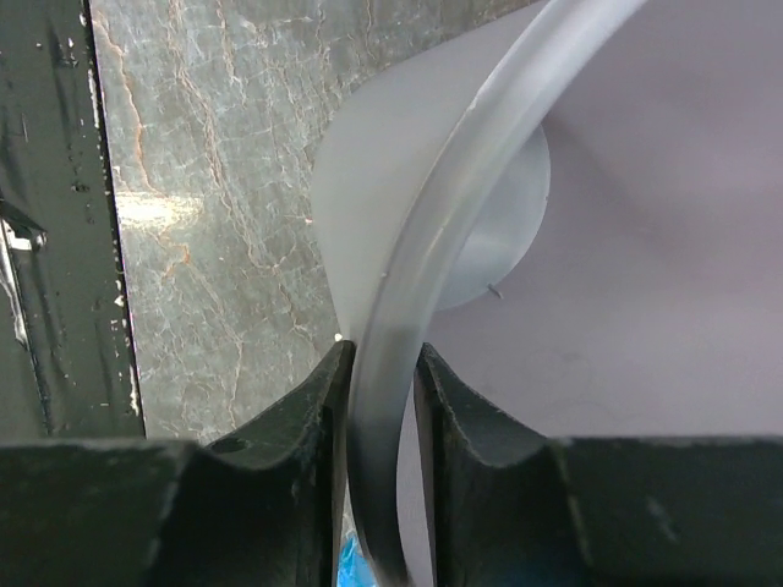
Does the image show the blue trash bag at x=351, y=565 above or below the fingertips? below
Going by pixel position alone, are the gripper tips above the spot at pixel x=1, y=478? yes
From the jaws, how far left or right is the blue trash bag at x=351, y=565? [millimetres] left: 36 mm
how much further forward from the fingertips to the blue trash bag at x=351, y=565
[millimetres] 12 mm
